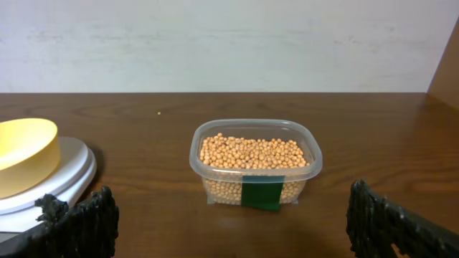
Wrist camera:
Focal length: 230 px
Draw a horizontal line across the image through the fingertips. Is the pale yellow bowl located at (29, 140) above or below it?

above

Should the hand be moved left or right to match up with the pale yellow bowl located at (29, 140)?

left

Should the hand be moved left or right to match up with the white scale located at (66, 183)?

left

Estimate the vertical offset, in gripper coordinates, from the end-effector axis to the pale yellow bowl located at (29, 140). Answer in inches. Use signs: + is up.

-3.1

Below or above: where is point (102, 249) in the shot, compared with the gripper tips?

below

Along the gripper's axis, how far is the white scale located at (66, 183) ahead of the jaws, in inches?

6.2

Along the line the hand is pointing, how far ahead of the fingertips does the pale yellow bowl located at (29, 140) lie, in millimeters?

212

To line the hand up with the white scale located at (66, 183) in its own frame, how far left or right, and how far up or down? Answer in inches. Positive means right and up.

[-7.9, -4.4]

